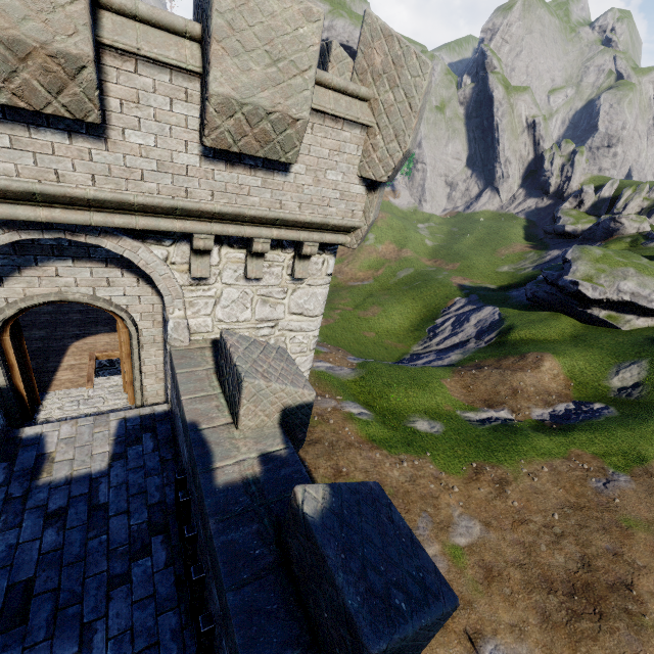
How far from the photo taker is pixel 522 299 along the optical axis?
43531 mm

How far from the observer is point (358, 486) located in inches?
145

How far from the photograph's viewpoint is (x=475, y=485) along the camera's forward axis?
765 inches

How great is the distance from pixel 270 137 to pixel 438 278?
54839 millimetres

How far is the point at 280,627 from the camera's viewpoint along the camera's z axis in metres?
2.98

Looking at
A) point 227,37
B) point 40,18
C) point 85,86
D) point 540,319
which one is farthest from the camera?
point 540,319

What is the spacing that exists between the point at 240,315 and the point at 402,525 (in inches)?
192

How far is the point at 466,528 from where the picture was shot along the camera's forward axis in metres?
17.2

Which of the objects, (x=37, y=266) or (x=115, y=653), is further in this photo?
(x=37, y=266)

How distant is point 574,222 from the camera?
197 feet

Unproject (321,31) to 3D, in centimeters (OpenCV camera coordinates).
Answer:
(-7, -377, 417)

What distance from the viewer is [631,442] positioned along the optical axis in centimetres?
2119

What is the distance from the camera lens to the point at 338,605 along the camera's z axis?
252 centimetres

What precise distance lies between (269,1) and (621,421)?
30.7m

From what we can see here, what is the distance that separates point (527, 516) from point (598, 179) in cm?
8127

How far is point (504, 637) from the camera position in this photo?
13398mm

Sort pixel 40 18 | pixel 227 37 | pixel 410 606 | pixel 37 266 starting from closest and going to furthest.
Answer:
1. pixel 410 606
2. pixel 40 18
3. pixel 227 37
4. pixel 37 266

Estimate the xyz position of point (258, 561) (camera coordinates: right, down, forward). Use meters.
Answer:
(-0.72, 2.44, 3.40)

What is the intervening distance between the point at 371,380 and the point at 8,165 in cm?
2757

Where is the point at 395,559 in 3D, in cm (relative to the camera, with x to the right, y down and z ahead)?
(64, 216, 304)

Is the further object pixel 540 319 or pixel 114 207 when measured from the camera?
pixel 540 319

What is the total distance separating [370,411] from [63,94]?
24.6 metres

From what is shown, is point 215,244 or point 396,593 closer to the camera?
point 396,593
